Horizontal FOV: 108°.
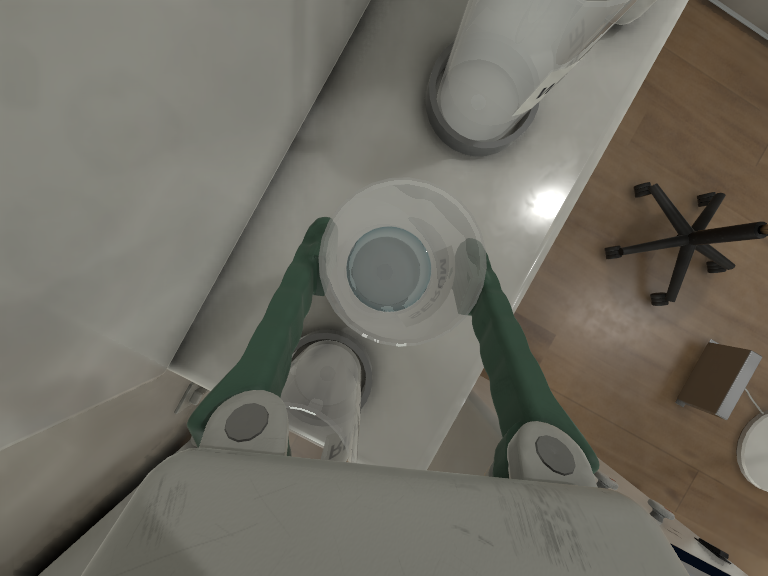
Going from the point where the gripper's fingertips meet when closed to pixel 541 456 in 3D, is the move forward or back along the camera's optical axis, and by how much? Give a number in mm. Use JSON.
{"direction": "back", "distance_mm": 106}

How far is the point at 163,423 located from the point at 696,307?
182.4 cm

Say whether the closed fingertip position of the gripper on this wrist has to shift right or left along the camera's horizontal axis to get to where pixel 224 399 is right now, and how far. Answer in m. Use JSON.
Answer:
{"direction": "left", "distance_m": 0.049}

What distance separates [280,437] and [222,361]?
0.864 ft

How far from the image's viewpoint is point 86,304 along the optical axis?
156 mm

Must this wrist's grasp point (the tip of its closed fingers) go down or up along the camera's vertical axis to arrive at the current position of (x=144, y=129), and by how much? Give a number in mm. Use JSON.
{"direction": "up", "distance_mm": 55}

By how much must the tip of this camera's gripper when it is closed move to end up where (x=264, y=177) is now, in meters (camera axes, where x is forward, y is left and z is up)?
(0.084, 0.118, 0.081)

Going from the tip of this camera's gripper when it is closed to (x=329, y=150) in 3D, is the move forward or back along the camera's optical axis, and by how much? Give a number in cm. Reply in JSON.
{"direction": "forward", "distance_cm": 10.7}

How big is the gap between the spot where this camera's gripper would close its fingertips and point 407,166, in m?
0.153

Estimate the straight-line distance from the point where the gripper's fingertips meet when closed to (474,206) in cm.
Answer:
15.9

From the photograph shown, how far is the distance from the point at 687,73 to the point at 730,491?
1.666 metres

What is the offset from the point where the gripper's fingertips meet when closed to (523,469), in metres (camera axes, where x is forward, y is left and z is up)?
(-0.109, -0.026, -0.065)

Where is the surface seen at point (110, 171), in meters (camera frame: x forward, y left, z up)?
(0.132, 0.128, 0.055)

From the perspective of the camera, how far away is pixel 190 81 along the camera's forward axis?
5.72 inches

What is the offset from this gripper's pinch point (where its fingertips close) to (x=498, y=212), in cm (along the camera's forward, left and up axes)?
(11.8, -11.2, 5.7)

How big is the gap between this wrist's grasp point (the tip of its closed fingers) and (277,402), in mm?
121

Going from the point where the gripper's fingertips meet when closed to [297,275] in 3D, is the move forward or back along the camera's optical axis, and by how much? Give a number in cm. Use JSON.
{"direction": "back", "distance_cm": 5.3}

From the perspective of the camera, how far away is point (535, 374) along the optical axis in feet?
0.312

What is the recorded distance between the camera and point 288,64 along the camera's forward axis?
20.9 centimetres

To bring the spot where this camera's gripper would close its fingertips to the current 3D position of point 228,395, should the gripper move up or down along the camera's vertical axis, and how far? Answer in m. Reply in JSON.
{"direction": "down", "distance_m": 0.050}
